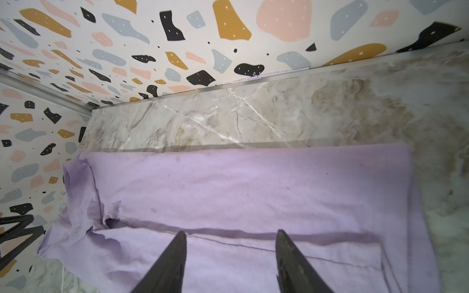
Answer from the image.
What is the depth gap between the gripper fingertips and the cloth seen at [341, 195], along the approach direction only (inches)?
Approximately 2.2 inches.

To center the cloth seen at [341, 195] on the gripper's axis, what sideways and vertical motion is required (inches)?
Right: 4.1 inches / down: 0.9 inches.

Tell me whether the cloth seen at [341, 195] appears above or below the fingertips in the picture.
Above.

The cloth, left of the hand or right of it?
Right.

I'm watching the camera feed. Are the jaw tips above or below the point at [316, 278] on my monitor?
Above.

